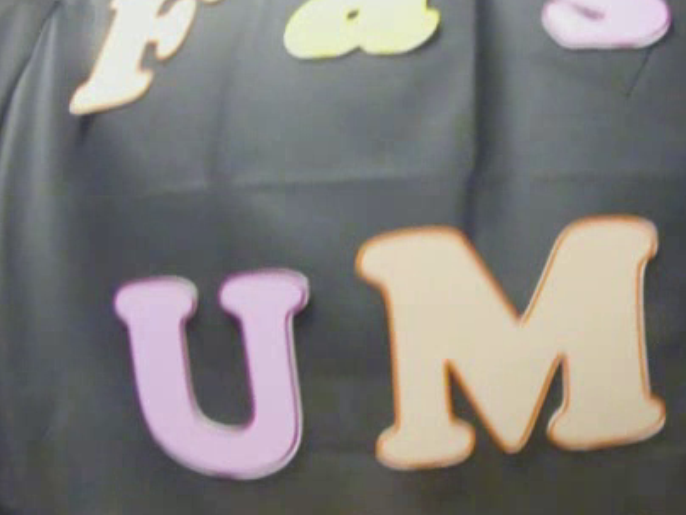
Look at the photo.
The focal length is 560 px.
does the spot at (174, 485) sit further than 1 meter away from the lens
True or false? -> False.
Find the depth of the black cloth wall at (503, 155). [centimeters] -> About 68.5 centimeters.
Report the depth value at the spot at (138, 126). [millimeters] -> About 828 millimeters.
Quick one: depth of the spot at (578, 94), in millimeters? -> About 678 millimeters.
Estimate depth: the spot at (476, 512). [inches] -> About 24.3 inches.
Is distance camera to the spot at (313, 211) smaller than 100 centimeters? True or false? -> True.
